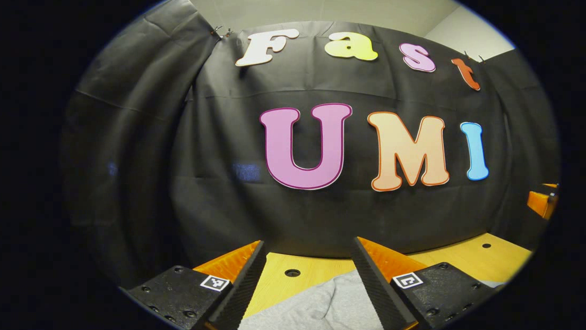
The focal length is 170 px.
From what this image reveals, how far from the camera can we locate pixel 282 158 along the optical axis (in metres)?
0.593

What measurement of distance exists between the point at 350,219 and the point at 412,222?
9.42 inches

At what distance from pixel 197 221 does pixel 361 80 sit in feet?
3.136

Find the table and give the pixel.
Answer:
[467, 261]

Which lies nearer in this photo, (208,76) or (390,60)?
(390,60)

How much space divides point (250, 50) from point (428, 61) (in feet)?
3.116

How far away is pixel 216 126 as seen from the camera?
649 millimetres

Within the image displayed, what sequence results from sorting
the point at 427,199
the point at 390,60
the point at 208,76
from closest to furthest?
the point at 427,199
the point at 390,60
the point at 208,76

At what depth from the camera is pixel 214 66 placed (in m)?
0.675

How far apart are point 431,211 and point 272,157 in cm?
64.0

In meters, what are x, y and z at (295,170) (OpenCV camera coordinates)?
(0.008, 0.023, 0.583)

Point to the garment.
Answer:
(313, 317)

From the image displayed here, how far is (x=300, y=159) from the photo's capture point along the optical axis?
0.585 meters

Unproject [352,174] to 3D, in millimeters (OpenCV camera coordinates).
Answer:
(198, 35, 545)

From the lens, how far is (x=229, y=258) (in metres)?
0.103

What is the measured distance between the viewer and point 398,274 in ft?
0.218

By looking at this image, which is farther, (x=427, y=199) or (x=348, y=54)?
(x=348, y=54)

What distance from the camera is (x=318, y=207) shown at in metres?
0.569

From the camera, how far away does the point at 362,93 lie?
557mm
